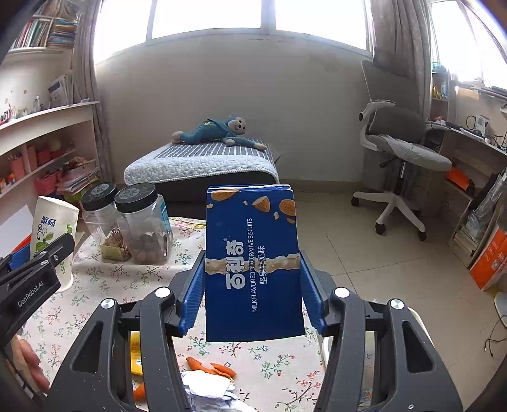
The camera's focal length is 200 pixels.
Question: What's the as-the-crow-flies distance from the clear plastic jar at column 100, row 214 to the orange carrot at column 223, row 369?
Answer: 0.353 m

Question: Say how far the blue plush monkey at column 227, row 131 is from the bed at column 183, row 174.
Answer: 0.379 m

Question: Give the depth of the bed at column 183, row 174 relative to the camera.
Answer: 0.598 m

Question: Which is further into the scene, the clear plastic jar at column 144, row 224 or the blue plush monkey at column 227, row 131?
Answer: the blue plush monkey

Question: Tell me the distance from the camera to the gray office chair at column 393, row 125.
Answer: 0.882 m

